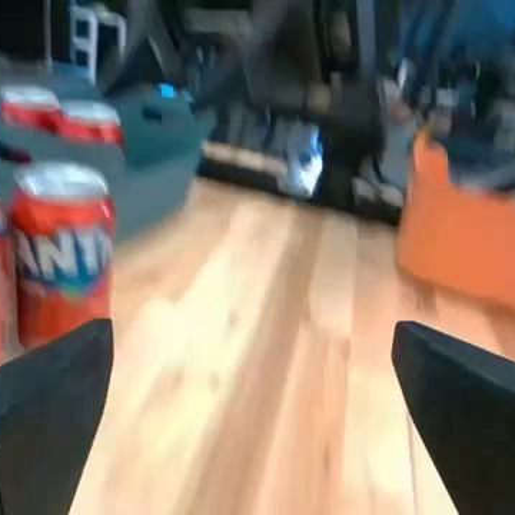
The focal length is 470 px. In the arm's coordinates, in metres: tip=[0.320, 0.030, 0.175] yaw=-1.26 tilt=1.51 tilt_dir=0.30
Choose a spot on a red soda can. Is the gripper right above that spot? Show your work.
Red soda can: pixel (87, 122)
Going straight down, the gripper lands: below the picture
Error right in the picture ≈ -0.126 m
Error up in the picture ≈ 0.352 m
Picture right, in the arm's axes = (cos(yaw), sin(yaw)) = (cos(-1.26), sin(-1.26)) = (0.306, -0.952)
Picture up, in the arm's axes = (-sin(yaw), cos(yaw)) = (0.952, 0.306)
Move = error right × picture right + error up × picture up = -0.126 × (0.306, -0.952) + 0.352 × (0.952, 0.306) = (0.297, 0.228) m
Target = tip + move = (0.320, 0.030) + (0.297, 0.228) = (0.617, 0.258) m
Distance to move = √(0.297² + 0.228²) = 0.374 m
Lined up (within 0.02 m)? 0.374 ≥ 0.02, so no
